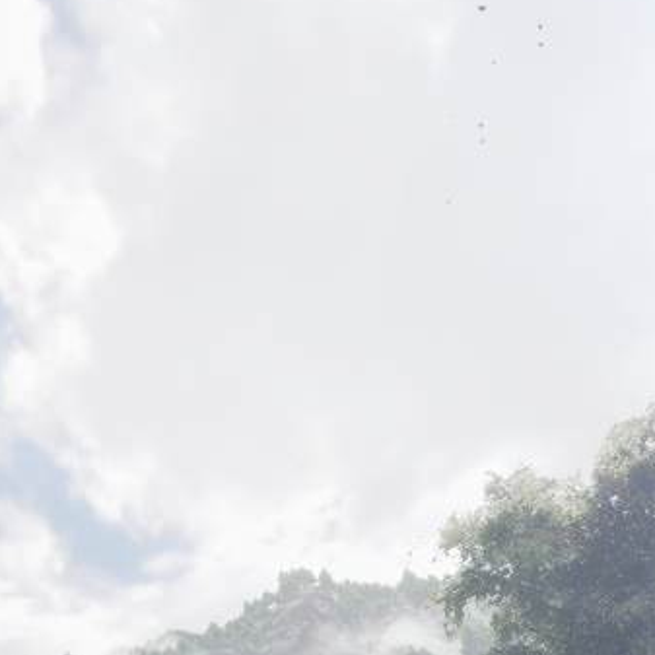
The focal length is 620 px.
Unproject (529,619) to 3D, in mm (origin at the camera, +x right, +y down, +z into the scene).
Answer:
(5644, 8305, 16376)

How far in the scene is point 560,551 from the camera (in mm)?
14241

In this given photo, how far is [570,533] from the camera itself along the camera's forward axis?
14428 mm

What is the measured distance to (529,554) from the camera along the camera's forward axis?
48.1 ft

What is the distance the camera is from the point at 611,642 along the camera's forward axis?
14225 mm

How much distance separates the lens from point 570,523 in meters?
14.8

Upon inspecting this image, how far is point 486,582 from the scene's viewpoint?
15603 mm

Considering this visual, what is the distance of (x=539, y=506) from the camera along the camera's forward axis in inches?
610

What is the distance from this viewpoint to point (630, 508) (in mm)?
15880

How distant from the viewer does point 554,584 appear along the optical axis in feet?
49.2
